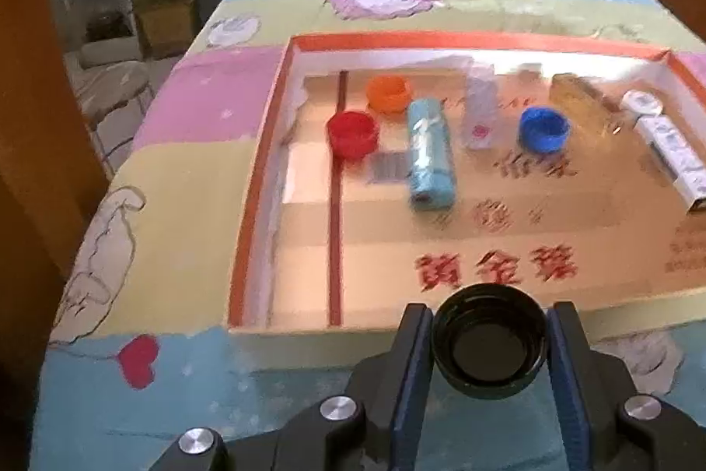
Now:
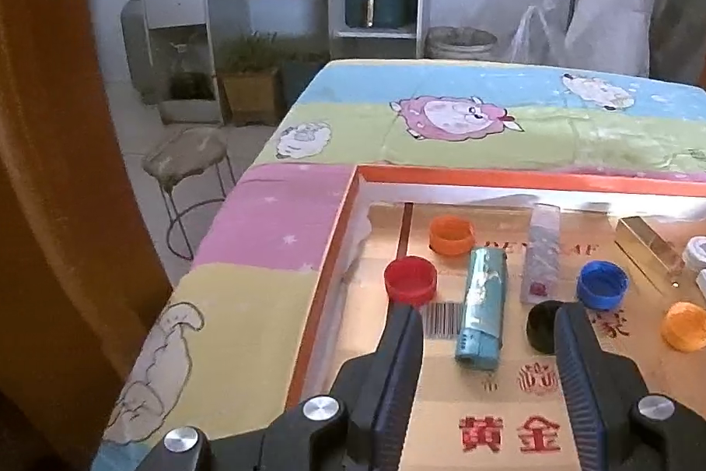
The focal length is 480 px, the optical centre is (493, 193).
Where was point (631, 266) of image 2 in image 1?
[570, 114]
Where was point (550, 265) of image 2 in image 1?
[491, 108]
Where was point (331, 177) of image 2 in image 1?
[263, 56]
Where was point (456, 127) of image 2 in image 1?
[384, 7]
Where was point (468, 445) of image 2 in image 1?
[428, 284]
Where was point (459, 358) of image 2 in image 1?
[412, 198]
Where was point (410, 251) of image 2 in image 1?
[348, 107]
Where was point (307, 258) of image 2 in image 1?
[245, 127]
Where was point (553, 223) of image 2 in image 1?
[490, 76]
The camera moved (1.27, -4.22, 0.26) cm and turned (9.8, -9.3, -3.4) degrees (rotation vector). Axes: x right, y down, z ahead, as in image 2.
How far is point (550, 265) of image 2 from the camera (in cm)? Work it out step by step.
Same point in image 1: (491, 108)
Lens distortion: small
With the camera's turn undone = (491, 108) rotated by (-9.8, 9.3, 3.4) degrees = (572, 193)
Parallax in y = 193 - 265 = -72 px
Pixels from centre = 193 - 193 = 0 px
Depth = (focal length × move down - pixels from centre × move ahead) / parallax = (480 × (-4.22) - 0 × 0.26) / (-72) = (-2025.6 - 0) / (-72) = -2025.6 / (-72) = 28.1 cm
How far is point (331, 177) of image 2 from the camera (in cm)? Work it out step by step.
Same point in image 1: (263, 56)
Lens distortion: too large to triangulate
Depth by eye ≈ 37.1 cm
